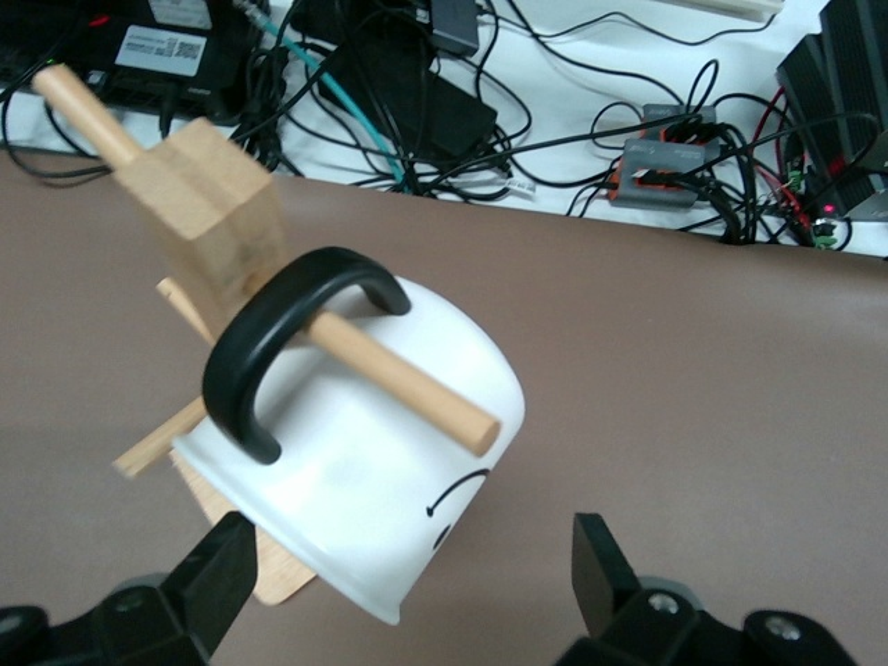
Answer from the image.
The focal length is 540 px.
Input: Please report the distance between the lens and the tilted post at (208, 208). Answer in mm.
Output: about 120mm
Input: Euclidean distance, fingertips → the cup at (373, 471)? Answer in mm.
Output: about 27mm
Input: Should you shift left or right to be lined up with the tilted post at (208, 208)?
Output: left
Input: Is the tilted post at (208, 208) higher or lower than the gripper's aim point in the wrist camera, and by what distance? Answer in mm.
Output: 95mm up
